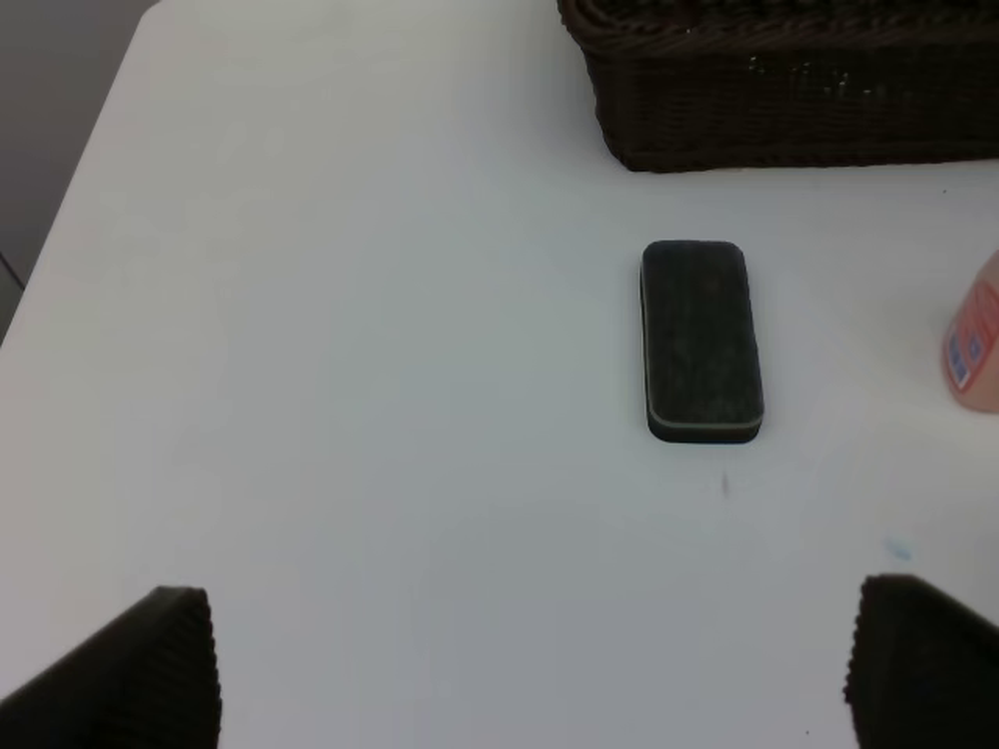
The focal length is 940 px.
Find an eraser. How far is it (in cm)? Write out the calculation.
Position in the image: (703, 361)
Endpoints: (644, 344), (754, 339)
Size in pixels = sqrt((754 - 644)^2 + (344 - 339)^2) = 110 px
Physical size: about 5.1 cm
Distance from the camera = focal length * physical size / size in pixels = 940 * 5.1 / 110 = 43.6 cm
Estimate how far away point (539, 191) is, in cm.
51.8
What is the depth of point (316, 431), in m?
0.434
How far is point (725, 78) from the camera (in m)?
0.458
